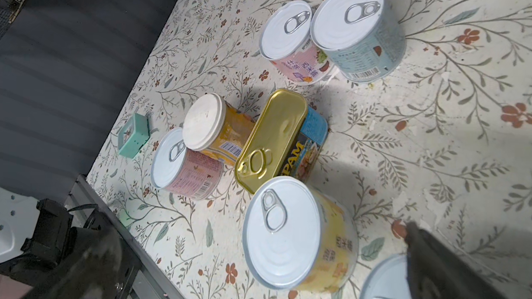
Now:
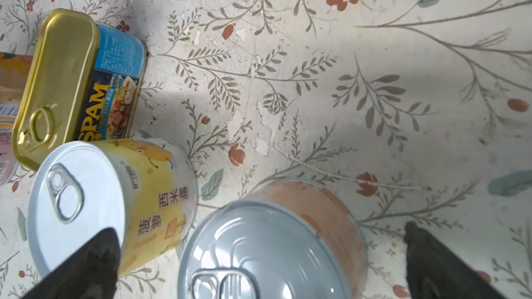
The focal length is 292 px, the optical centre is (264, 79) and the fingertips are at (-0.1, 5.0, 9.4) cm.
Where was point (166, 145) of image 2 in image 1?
[337, 202]
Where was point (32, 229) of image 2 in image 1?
[243, 231]
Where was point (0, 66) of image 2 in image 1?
[233, 117]
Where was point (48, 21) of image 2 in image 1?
[272, 95]
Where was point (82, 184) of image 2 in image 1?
[287, 208]
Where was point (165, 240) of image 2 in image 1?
[331, 277]
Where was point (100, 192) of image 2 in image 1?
[300, 217]
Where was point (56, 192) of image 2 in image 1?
[266, 208]
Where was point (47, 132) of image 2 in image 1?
[260, 166]
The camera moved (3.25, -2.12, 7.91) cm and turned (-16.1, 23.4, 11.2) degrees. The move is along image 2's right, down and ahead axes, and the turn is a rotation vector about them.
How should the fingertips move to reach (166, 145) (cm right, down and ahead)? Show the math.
Same point in image 1: (337, 202)
Lens distortion: small
Without the rotation = (337, 202) rotated by (16.1, -23.4, -11.2) degrees = (228, 108)
Disparity in x = 228 − 166 = 62 px
Pixels from centre = 228 − 264 = -36 px
Depth = (focal length × move right − pixels from centre × move ahead) ÷ disparity = (292 × 3.25 − (-36) × 7.91) ÷ 62 = (949 − (-284.76)) ÷ 62 = 1233.76 ÷ 62 = 19.9 cm
Right of the camera ≈ -6.6 cm
Down from the camera ≈ 4.2 cm
From the fingertips = (right, down, depth) − fingertips = (-6.6, 4.2, 19.9) − (-0.1, 5.0, 9.4) = (-6.5, -0.8, 10.5) cm
Is that point where the fingertips would close? no
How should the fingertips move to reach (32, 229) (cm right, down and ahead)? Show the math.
Same point in image 1: (243, 231)
Lens distortion: small
Without the rotation = (243, 231) rotated by (16.1, -23.4, -11.2) degrees = (145, 159)
Disparity in x = 145 − 32 = 113 px
Pixels from centre = 145 − 264 = -119 px
Depth = (focal length × move right − pixels from centre × move ahead) ÷ disparity = (292 × 3.25 − (-119) × 7.91) ÷ 113 = (949 − (-941.29)) ÷ 113 = 1890.29 ÷ 113 = 16.7 cm
Right of the camera ≈ -13.3 cm
Down from the camera ≈ 8.1 cm
From the fingertips = (right, down, depth) − fingertips = (-13.3, 8.1, 16.7) − (-0.1, 5.0, 9.4) = (-13.2, 3.1, 7.3) cm
Is that point where the fingertips would close? no
